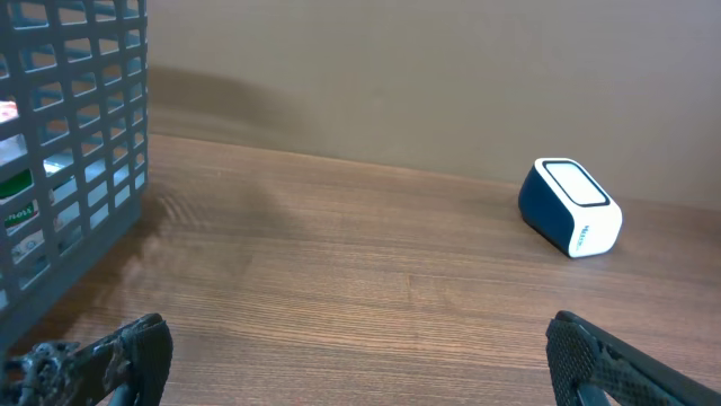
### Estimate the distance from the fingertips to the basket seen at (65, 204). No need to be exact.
28 cm

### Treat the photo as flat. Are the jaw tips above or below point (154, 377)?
above

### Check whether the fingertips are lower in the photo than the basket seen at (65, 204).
yes

